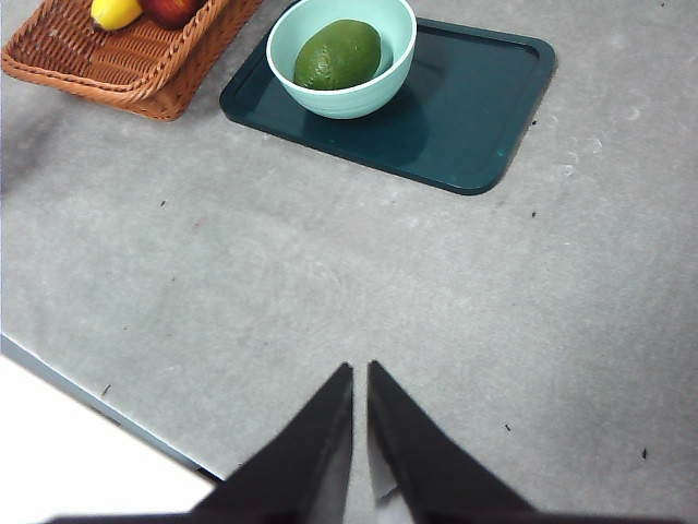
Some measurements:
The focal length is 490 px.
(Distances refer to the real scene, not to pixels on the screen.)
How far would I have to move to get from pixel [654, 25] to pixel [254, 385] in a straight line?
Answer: 43.7 cm
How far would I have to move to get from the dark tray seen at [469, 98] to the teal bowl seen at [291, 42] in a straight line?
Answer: 15.6 cm
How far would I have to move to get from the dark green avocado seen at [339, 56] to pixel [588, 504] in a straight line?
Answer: 34.6 cm
